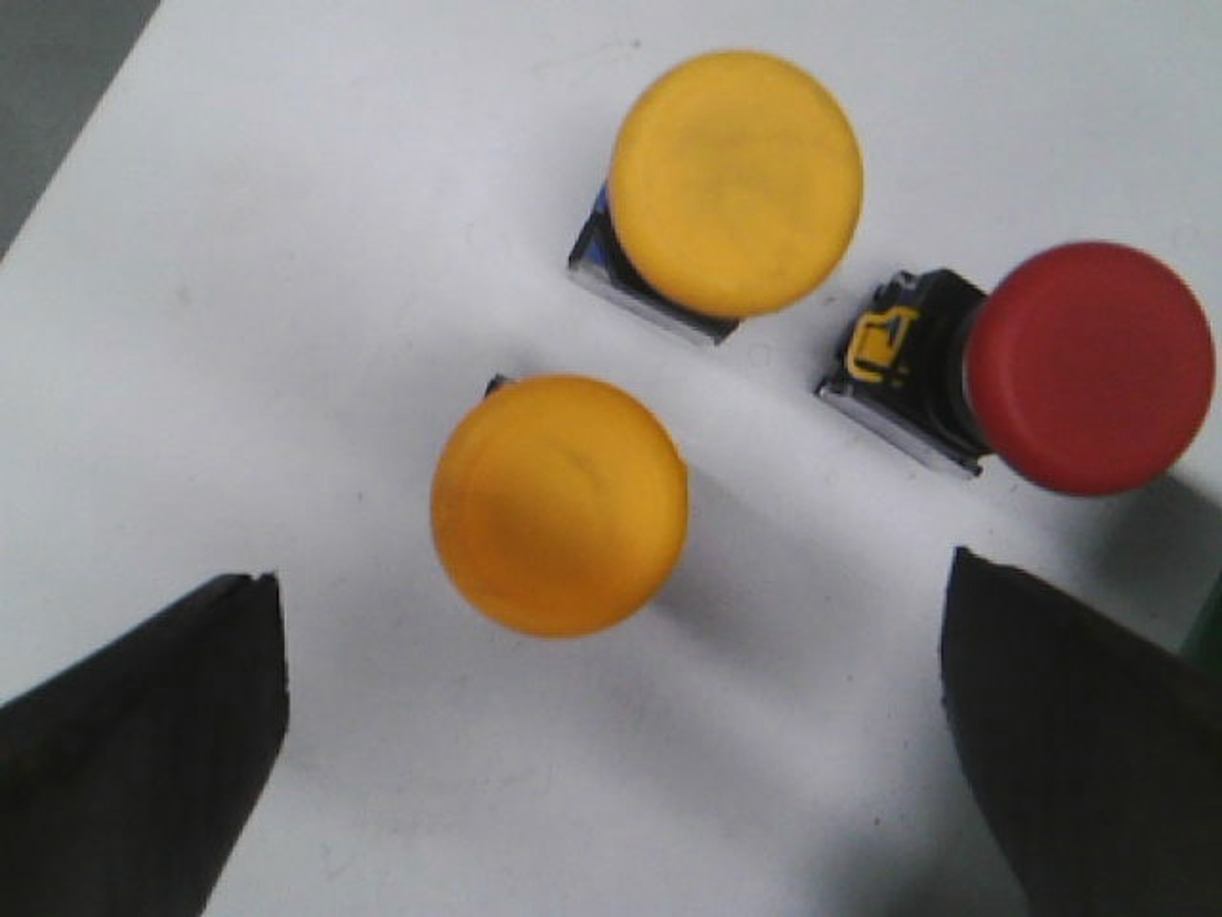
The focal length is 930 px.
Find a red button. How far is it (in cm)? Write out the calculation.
Pixel: (1089, 348)
Endpoints: (1090, 243), (1090, 493)
Apparent size = 493 − 243 = 250 px
Real size ≈ 3.8 cm
Distance = focal length × real size / apparent size = 930 × 3.8 / 250 = 14.1 cm
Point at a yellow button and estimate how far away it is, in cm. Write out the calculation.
Pixel: (736, 167)
Endpoints: (736, 52), (736, 316)
Apparent size = 316 − 52 = 264 px
Real size ≈ 3.9 cm
Distance = focal length × real size / apparent size = 930 × 3.9 / 264 = 13.7 cm
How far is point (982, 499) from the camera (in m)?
0.221
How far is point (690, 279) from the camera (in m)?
0.138
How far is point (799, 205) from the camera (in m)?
0.139
